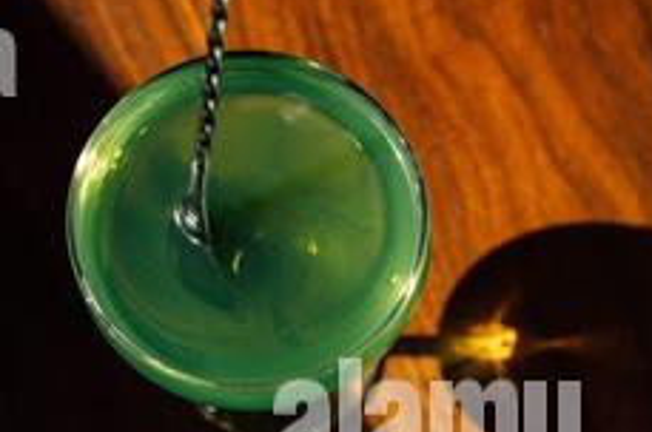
Input: need distance the glass rim near column 251, row 385 to the green absinthe drink near column 266, row 231
a. 0.042 metres b. 0.024 metres
Output: a. 0.042 metres
Input: Quick sanity check: the glass rim more than 1 metre out from the camera?
a. Yes b. No
Output: b. No
Input: I want to know how far the spot at column 118, row 52 is from the camera.
a. 0.691 metres b. 0.460 metres
Output: a. 0.691 metres
Input: If I drew a straight line from the spot at column 118, row 52 to the spot at column 183, row 234, how long would it be?
a. 0.058 metres b. 0.227 metres c. 0.115 metres d. 0.029 metres
Output: c. 0.115 metres
Input: Compute the depth of the green absinthe drink in camera coordinates.
a. 0.431 metres b. 0.604 metres
Output: b. 0.604 metres
Input: How far back from the lens is the spot at column 291, row 100?
a. 0.383 metres b. 0.623 metres
Output: b. 0.623 metres
